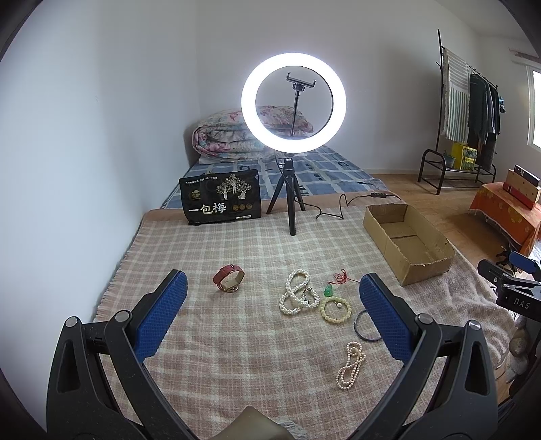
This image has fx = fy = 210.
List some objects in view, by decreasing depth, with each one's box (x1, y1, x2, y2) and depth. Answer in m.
1. floral folded quilt: [192, 106, 313, 161], 1.170 m
2. black snack bag: [179, 170, 261, 225], 0.594 m
3. cardboard box: [363, 204, 455, 286], 0.452 m
4. ring light: [241, 53, 346, 153], 0.408 m
5. red wristwatch: [213, 264, 245, 293], 0.390 m
6. pearl necklace: [279, 269, 320, 315], 0.384 m
7. pearl necklace: [336, 342, 366, 390], 0.268 m

